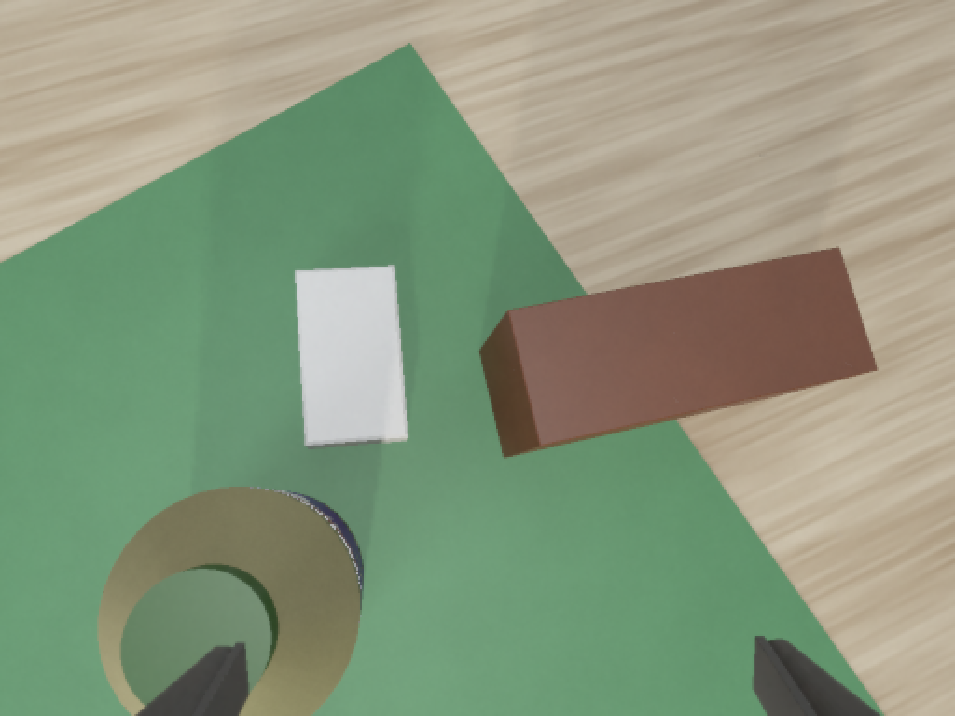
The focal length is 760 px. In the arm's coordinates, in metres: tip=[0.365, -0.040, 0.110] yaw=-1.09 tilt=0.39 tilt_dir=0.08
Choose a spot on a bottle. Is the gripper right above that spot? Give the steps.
Bottle: at (235, 601)
Where the gripper would land: (419, 562)
Offset right in the image ~ -0.047 m
Offset up in the image ~ 0.003 m
Image right, in the arm's axes = (cos(yaw), sin(yaw)) = (cos(-1.09), sin(-1.09)) = (0.462, -0.887)
Image up, in the arm's axes = (-sin(yaw), cos(yaw)) = (0.887, 0.462)
Move = offset right * image right + offset up * image up = -0.047 * (0.462, -0.887) + 0.003 * (0.887, 0.462) = (-0.019, 0.043) m
Target = tip + move = (0.365, -0.040) + (-0.019, 0.043) = (0.346, 0.003) m
Length of the move = sqrt((-0.019)**2 + 0.043**2) = 0.047 m
Lined up (within 0.02 m)? 0.047 >= 0.02, so no
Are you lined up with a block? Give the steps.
Block: at (351, 357)
Where the gripper would land: (419, 562)
Offset right in the image ~ -0.027 m
Offset up in the image ~ 0.077 m
Image right, in the arm's axes = (cos(yaw), sin(yaw)) = (cos(-1.09), sin(-1.09)) = (0.462, -0.887)
Image up, in the arm's axes = (-sin(yaw), cos(yaw)) = (0.887, 0.462)
Move = offset right * image right + offset up * image up = -0.027 * (0.462, -0.887) + 0.077 * (0.887, 0.462) = (0.056, 0.060) m
Target = tip + move = (0.365, -0.040) + (0.056, 0.060) = (0.421, 0.020) m
Length of the move = sqrt(0.056**2 + 0.060**2) = 0.082 m
Lined up (within 0.02 m)? 0.082 >= 0.02, so no
